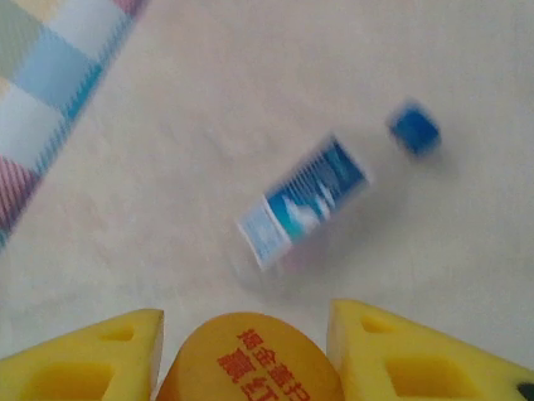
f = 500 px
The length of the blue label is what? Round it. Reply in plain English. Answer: Approximately 0.09 m.
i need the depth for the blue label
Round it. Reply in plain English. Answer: Somewhere near 0.31 m.
